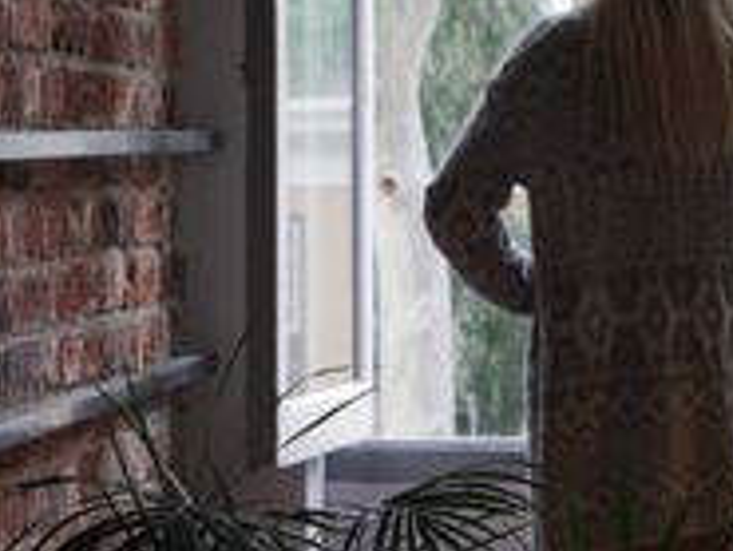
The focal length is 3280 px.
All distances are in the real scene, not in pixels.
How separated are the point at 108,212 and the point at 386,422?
1.18m

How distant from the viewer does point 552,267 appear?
4682mm

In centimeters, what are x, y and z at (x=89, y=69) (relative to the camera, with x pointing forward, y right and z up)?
(508, -43, 32)

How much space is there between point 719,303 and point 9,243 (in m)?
1.00

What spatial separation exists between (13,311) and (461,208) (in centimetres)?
66

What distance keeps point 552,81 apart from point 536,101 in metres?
0.04

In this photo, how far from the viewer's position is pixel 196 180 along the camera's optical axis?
5.76 metres

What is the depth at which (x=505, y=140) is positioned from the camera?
4.66 metres

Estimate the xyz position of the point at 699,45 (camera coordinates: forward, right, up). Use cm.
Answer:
(459, 47, 32)

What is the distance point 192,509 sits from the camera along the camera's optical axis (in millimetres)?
3195

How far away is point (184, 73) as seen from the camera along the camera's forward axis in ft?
18.9

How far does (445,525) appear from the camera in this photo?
3.41m

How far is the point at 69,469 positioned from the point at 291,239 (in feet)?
2.52

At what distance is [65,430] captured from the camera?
15.9ft

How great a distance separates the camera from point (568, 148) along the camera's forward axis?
463 cm

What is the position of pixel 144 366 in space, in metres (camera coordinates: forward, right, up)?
(5.38, -0.36, -0.15)

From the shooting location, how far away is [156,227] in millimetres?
5564

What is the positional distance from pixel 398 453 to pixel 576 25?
5.52 feet
